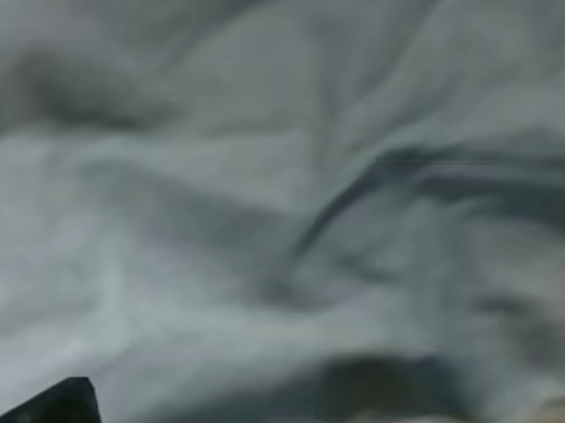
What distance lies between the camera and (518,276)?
7.17 inches

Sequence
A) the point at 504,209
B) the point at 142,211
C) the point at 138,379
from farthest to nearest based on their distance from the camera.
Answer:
the point at 138,379 > the point at 142,211 > the point at 504,209

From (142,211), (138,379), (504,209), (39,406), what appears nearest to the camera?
(39,406)

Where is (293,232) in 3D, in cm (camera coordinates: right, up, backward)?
(0.4, -0.6, -19.5)

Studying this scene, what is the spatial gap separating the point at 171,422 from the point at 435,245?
0.129m

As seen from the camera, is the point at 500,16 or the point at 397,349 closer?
the point at 500,16

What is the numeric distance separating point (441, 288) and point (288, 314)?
52 millimetres

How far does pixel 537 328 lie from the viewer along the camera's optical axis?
7.42 inches

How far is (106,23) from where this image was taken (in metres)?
0.178

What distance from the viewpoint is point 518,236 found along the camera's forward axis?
0.578ft

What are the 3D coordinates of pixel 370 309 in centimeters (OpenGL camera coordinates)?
(2.9, -3.2, -20.1)

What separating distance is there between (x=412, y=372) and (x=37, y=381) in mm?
145

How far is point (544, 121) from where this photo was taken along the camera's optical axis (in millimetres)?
159

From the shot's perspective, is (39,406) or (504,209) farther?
(504,209)

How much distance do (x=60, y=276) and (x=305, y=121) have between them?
107mm

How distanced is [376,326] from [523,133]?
80 mm

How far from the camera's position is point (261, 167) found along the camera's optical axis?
0.187 metres

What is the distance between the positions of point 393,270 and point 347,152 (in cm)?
4.2

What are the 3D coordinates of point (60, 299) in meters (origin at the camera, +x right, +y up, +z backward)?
(-0.076, -0.031, -0.231)

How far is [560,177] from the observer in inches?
6.48

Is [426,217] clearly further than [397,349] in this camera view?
No

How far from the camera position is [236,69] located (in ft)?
0.573

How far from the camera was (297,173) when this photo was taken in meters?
0.185
